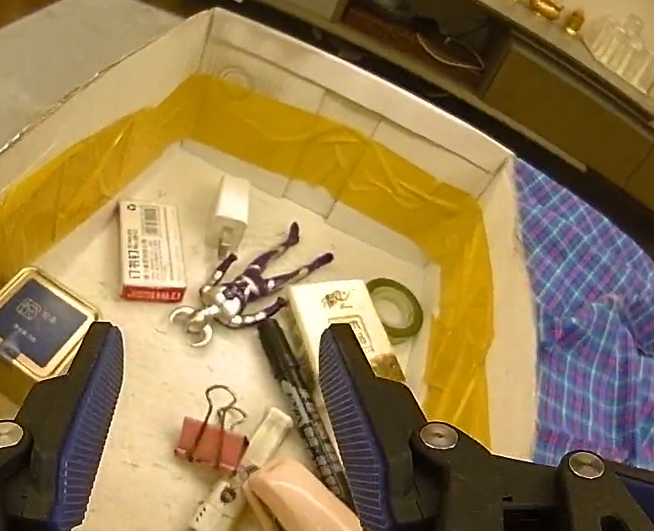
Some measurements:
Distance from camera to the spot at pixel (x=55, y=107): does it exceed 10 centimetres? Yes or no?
Yes.
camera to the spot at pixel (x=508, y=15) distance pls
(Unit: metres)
1.281 metres.
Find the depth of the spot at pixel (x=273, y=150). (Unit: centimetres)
36.2 centimetres.
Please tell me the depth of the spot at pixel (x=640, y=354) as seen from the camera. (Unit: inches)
17.2 inches.
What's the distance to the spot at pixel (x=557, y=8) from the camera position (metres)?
1.464 metres.
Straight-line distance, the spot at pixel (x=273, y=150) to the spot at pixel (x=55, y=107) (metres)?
0.192 metres.
